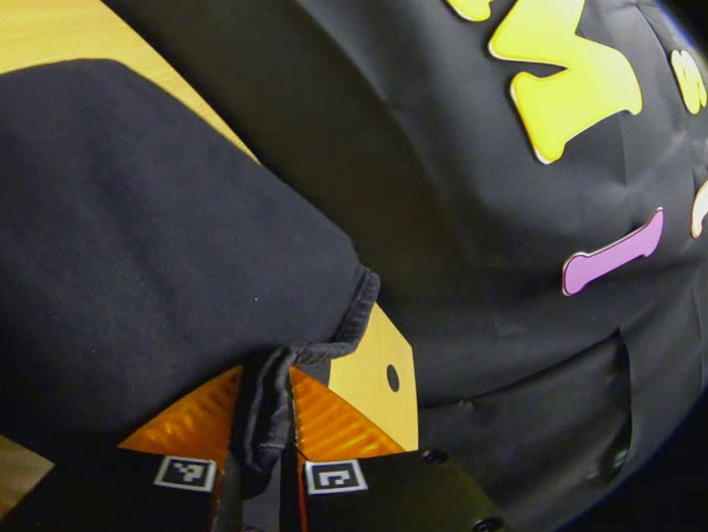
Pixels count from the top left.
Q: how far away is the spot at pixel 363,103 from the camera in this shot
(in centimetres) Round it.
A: Somewhere near 33 cm.
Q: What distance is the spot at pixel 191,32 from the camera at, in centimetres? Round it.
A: Maybe 25 cm.
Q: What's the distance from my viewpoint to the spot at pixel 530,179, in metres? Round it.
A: That's 0.40 m.
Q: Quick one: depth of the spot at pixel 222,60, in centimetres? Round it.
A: I'd estimate 28 cm.
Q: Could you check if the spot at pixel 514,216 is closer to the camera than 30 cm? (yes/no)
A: No
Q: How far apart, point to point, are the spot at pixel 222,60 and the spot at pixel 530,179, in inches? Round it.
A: Around 17 in, point to point.
